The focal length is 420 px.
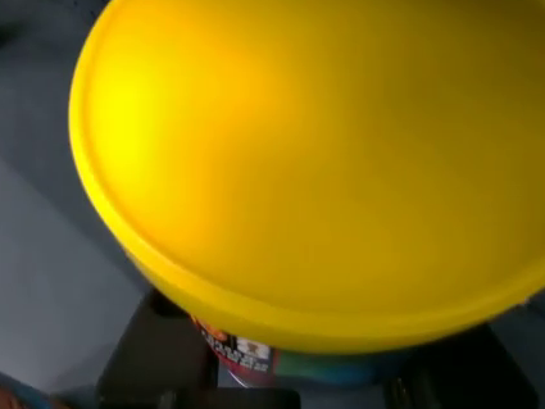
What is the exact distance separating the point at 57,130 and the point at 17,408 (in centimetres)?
25.2

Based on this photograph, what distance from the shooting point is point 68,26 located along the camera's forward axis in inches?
16.00

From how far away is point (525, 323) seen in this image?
26.4cm

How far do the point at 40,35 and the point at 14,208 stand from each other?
20.4 cm

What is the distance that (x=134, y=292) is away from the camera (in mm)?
252

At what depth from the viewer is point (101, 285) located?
25.4 cm

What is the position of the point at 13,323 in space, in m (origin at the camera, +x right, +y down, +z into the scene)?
(-0.149, 0.069, 0.235)

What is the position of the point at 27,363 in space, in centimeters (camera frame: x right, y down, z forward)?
(-13.4, 8.7, 22.4)

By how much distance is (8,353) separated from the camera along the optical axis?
8.90 inches

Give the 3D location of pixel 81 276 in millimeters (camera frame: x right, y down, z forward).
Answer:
(-118, 45, 256)

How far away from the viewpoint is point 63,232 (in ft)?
0.895

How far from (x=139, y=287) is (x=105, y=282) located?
0.068ft

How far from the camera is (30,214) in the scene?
0.915 feet

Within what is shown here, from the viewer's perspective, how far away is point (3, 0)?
0.418 metres

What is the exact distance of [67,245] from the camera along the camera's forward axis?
267 millimetres
